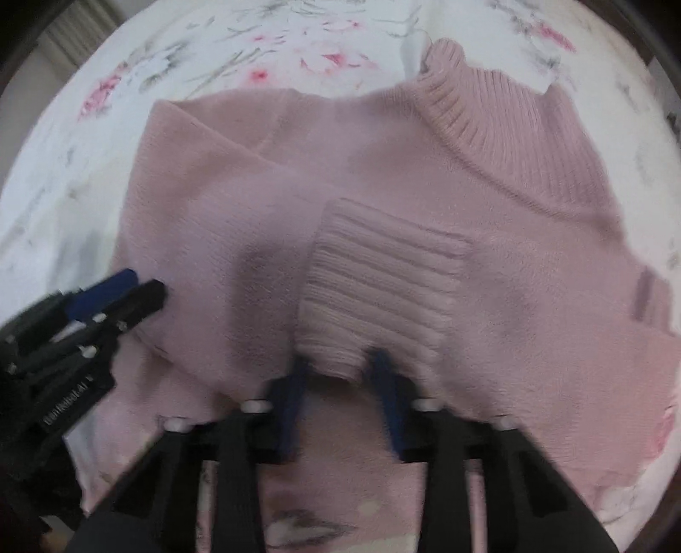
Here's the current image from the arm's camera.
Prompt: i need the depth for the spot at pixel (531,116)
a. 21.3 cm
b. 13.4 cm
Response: b.

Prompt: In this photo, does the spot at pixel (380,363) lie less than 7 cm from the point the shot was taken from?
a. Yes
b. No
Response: b.

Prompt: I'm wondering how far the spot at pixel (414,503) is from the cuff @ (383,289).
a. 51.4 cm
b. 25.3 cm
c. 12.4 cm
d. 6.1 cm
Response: c.

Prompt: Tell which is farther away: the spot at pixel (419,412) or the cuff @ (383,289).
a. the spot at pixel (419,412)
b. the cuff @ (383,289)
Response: b.

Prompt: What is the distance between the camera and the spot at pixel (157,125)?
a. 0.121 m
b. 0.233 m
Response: a.

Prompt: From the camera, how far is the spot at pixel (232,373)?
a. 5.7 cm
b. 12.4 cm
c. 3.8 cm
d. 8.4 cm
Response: b.

